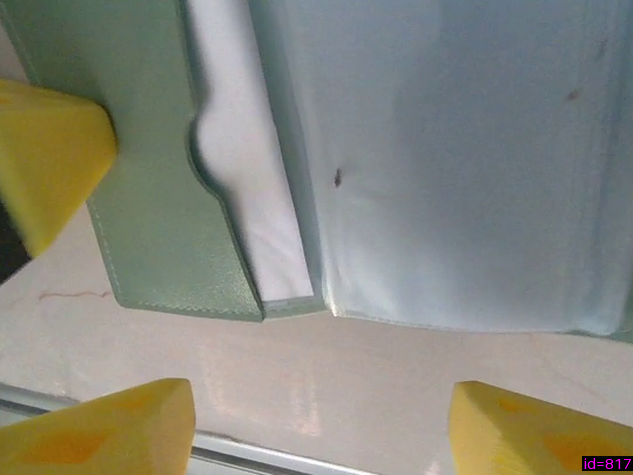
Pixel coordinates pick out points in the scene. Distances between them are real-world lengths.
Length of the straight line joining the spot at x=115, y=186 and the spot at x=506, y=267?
115 mm
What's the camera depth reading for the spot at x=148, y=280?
159 mm
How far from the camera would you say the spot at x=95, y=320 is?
182 mm
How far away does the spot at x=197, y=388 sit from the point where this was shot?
185 mm
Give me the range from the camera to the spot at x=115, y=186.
142 mm
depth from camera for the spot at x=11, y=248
104 mm
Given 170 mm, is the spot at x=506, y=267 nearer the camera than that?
Yes
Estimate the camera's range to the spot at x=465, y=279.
120 mm
